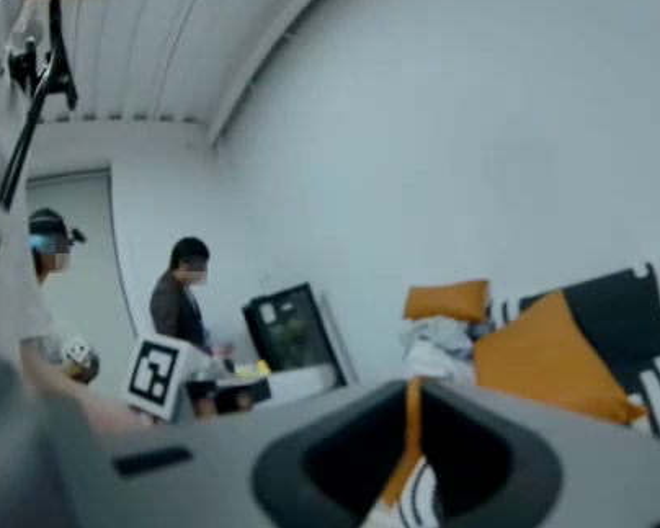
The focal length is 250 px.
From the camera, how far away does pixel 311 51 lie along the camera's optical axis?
1.357 m

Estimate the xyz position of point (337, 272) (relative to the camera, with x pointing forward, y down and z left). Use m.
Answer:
(1.494, 0.049, -0.042)

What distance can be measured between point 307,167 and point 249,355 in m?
1.570

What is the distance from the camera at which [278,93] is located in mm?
1678

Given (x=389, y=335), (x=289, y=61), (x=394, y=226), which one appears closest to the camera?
(x=394, y=226)

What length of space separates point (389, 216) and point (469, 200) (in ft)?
1.307

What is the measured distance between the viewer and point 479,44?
2.105 ft

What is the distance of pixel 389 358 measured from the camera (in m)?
1.320

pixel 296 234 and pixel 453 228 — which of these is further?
pixel 296 234

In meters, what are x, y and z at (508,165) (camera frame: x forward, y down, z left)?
(0.679, -0.362, -0.614)

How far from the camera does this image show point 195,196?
224.2cm

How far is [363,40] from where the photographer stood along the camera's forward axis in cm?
104.8

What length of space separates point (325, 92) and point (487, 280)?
1.362 metres

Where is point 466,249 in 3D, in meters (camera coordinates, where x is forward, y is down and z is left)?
(0.869, -0.060, -0.536)

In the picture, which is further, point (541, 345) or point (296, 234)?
point (296, 234)

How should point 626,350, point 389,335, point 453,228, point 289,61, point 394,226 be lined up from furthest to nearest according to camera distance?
point 289,61 → point 389,335 → point 394,226 → point 453,228 → point 626,350

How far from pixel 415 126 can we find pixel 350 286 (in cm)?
91.8

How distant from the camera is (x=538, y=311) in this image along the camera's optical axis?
1.882 feet

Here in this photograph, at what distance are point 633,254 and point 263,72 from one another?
2603 mm

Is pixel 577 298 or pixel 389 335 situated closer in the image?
pixel 577 298

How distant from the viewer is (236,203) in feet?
8.043

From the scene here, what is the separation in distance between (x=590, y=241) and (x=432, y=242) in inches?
24.59

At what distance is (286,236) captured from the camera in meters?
1.848
